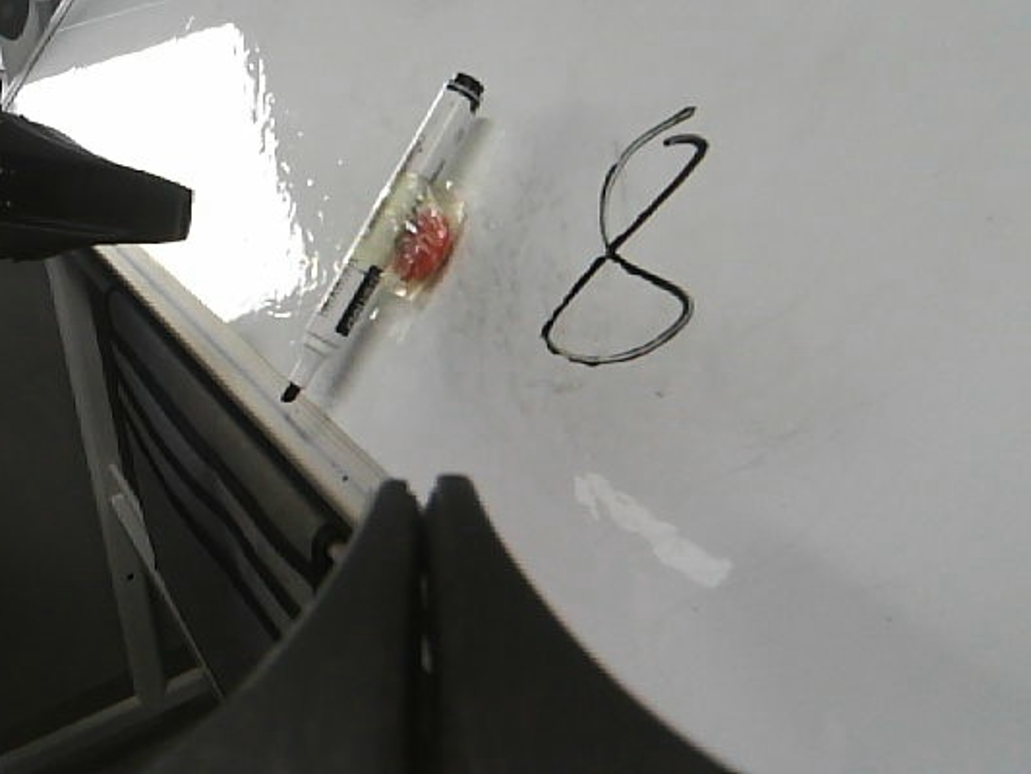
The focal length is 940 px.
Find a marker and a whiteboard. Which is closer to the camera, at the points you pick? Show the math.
Marker: at (440, 136), depth ≈ 35.4 cm
Whiteboard: at (766, 511), depth ≈ 23.4 cm
Depths: 23.4 < 35.4
Closer: whiteboard
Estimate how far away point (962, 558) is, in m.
0.201
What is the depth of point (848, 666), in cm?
20.7
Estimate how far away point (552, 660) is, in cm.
7.4
